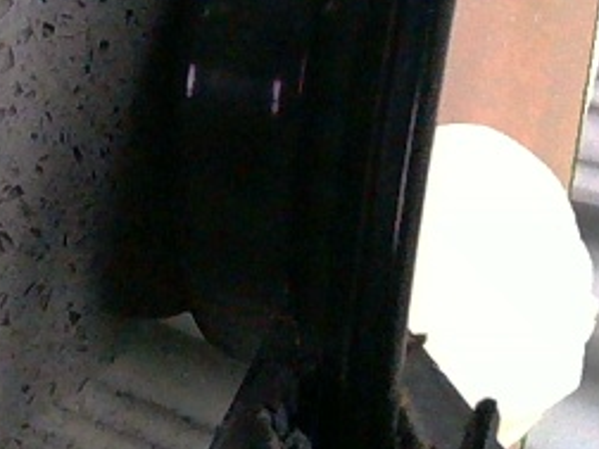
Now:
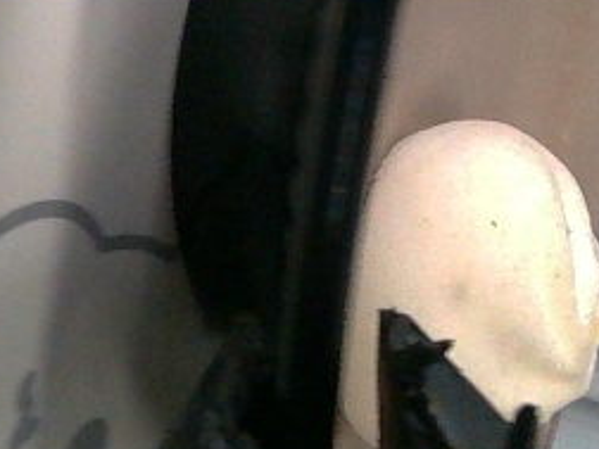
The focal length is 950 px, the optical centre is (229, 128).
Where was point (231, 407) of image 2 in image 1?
on the gripper
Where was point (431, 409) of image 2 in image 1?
on the gripper
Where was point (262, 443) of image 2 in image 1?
on the gripper
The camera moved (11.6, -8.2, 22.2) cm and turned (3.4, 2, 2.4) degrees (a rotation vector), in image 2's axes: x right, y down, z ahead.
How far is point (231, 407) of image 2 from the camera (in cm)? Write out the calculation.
In image 1: it moves with the camera, so can't triangulate
Depth by eye ≈ 7.9 cm
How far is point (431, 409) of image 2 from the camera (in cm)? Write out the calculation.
In image 1: it moves with the camera, so can't triangulate
Depth by eye ≈ 8.0 cm
